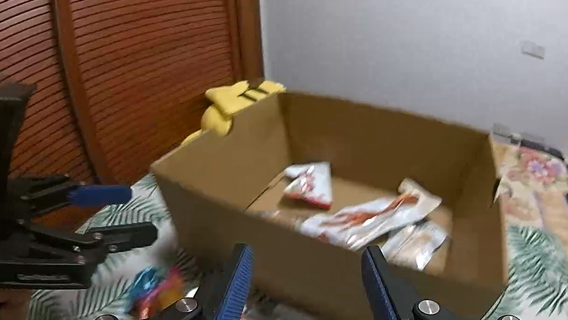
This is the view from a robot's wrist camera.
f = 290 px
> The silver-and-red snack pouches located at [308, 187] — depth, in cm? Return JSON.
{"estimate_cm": 40.8}
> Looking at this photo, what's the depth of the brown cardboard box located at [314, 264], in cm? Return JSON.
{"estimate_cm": 19.6}
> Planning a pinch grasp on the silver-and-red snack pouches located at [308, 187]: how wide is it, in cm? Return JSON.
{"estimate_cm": 6.3}
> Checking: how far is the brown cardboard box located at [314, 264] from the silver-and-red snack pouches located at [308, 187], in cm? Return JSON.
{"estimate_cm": 21.7}
